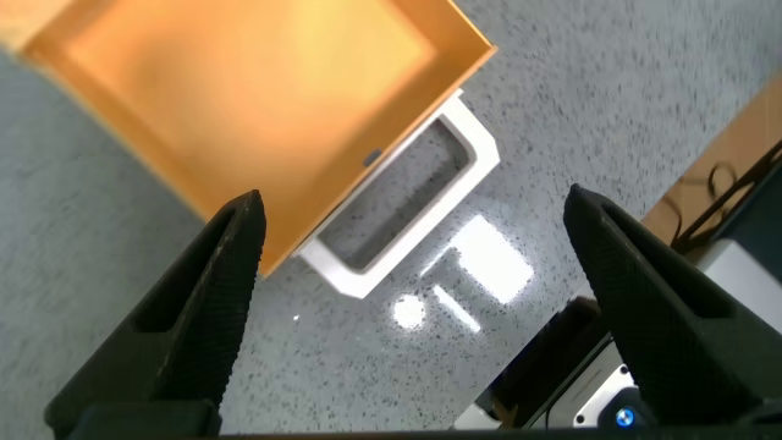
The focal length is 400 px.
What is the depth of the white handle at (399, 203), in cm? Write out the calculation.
Physical size: about 14.9 cm
Opposite edges: (325, 278), (480, 123)
Apparent size = sqrt((480 - 325)^2 + (278 - 123)^2) = 219 px
Distance from the camera = focal length * physical size / apparent size = 400 * 14.9 / 219 = 27.2 cm
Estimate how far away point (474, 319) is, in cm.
30.7
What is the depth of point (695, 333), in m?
0.075
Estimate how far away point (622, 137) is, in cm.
31.1
